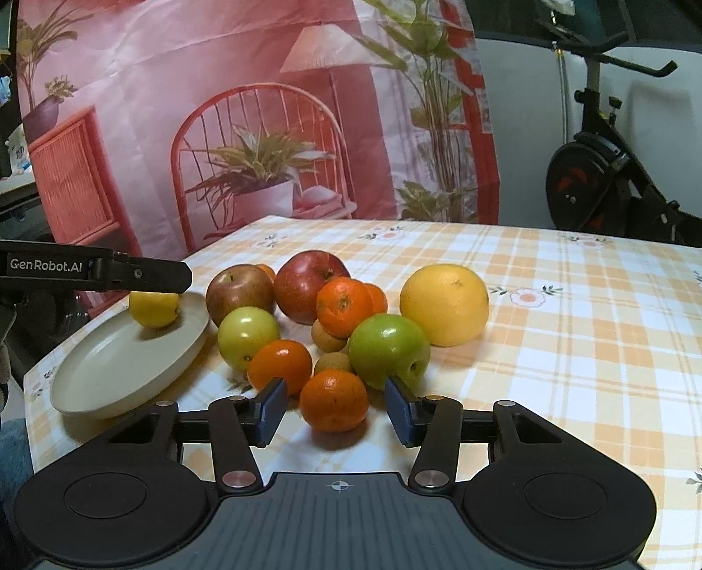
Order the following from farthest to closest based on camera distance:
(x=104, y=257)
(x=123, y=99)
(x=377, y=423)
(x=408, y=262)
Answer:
1. (x=123, y=99)
2. (x=408, y=262)
3. (x=377, y=423)
4. (x=104, y=257)

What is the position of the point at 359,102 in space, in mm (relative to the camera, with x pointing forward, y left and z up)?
(680, -55, 492)

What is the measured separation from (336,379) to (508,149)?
1413mm

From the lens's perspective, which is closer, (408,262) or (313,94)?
(408,262)

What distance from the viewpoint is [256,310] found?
0.761ft

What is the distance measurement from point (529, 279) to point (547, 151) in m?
1.362

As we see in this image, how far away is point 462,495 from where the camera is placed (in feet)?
0.170

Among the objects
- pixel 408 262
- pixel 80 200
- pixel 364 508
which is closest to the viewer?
pixel 364 508

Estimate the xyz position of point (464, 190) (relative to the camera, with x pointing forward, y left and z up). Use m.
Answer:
(0.870, -0.379, 0.339)

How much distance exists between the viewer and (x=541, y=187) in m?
1.217

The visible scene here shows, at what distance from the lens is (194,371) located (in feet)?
0.834

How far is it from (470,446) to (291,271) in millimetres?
183

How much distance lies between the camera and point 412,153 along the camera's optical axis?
781mm

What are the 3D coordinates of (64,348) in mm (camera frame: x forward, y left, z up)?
(357, 404, -64)

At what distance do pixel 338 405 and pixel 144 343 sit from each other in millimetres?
265

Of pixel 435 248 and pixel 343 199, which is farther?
pixel 343 199

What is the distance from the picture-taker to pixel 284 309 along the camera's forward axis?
0.854 ft

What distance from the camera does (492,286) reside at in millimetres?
269

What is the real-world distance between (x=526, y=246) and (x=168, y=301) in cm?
39.6

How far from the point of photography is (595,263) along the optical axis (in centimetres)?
25.9

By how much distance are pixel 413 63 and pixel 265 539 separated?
0.942 meters

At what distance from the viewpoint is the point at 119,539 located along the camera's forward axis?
3.3cm

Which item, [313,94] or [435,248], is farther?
[313,94]
